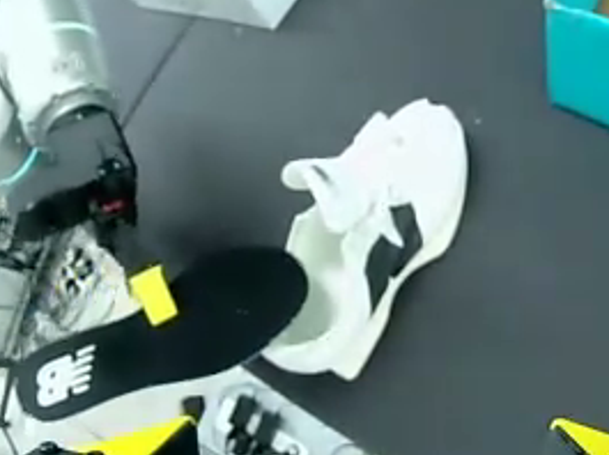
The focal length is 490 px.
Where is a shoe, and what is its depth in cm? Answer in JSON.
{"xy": [384, 210], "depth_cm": 41.6}
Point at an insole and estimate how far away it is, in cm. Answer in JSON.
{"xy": [242, 295], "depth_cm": 38.4}
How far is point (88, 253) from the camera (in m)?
1.681
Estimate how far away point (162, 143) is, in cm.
64.4
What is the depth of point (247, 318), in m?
0.373
